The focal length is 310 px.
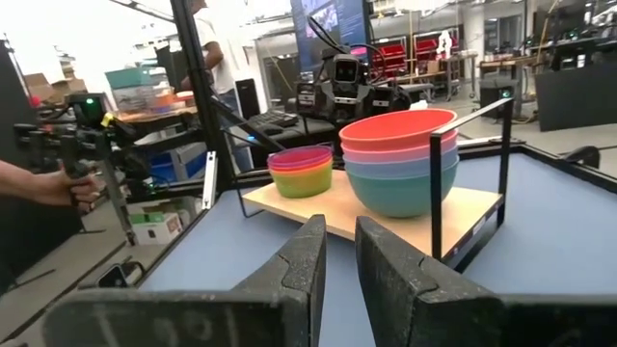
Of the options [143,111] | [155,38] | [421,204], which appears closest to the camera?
[421,204]

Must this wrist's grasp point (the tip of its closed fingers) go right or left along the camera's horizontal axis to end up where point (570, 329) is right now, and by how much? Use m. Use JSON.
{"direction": "right", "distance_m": 0.018}

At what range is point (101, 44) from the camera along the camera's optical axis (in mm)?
3455

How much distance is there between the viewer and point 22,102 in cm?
244.1

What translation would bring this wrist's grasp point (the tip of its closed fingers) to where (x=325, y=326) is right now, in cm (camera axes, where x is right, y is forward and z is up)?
(0.3, 21.1, -13.7)

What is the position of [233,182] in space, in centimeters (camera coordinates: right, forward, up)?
(-19.8, 78.6, -1.7)

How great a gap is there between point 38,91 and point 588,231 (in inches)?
157.54

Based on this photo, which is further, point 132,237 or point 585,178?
point 132,237

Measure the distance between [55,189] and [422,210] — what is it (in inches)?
25.43

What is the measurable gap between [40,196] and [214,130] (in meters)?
0.356

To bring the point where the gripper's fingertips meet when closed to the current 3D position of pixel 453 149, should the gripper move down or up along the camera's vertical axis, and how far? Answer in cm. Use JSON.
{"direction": "up", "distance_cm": 4.9}

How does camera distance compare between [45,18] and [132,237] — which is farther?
[45,18]

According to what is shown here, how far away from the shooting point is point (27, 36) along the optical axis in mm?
2896

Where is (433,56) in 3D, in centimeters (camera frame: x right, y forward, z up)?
(178.4, 454.9, 176.3)

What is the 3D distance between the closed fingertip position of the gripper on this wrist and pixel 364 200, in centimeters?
30.1

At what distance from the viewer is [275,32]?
3842 millimetres

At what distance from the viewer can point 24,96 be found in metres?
2.470

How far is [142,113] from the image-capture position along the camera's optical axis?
7.490 ft

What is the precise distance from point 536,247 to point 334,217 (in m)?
0.258

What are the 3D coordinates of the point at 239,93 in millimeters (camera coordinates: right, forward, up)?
(-430, 1836, 485)

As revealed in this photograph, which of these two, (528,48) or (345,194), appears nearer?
(345,194)

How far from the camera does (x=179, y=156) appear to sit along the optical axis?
2323 millimetres

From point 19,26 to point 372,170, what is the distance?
13.077 ft

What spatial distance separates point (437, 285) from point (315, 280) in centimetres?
2.6

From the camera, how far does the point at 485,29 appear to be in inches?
164.81

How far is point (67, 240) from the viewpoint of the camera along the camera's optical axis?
2.984 meters

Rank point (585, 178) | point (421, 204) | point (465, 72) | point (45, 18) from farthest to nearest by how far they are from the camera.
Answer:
point (465, 72), point (45, 18), point (585, 178), point (421, 204)
